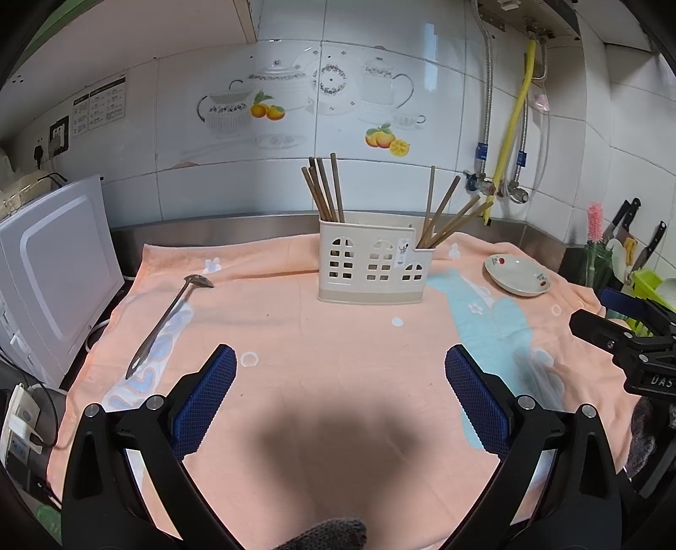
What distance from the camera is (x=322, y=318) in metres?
0.41

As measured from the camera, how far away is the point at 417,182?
0.54 meters

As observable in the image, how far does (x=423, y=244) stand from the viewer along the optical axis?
16.96 inches

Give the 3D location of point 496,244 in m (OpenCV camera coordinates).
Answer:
(0.423, -0.078, 0.613)

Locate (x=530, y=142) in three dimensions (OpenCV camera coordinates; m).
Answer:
(0.542, -0.374, 0.526)

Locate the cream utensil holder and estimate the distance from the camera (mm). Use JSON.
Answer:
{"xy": [372, 267], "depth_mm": 418}

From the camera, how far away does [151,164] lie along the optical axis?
0.39m

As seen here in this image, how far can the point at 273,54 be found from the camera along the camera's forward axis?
345 mm

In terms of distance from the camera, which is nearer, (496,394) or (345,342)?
(496,394)

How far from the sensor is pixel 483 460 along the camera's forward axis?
0.20m

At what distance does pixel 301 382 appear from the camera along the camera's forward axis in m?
0.30

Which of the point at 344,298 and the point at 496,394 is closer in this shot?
the point at 496,394

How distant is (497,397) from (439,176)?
1.886 ft

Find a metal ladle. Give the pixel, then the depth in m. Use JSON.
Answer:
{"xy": [169, 313], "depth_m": 0.359}

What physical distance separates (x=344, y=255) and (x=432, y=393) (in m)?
0.24

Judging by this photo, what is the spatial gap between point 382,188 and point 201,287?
417 mm

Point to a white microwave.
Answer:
[47,262]

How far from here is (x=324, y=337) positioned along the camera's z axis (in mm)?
373

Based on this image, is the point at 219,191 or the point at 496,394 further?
the point at 219,191

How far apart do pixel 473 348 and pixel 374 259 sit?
0.21 meters
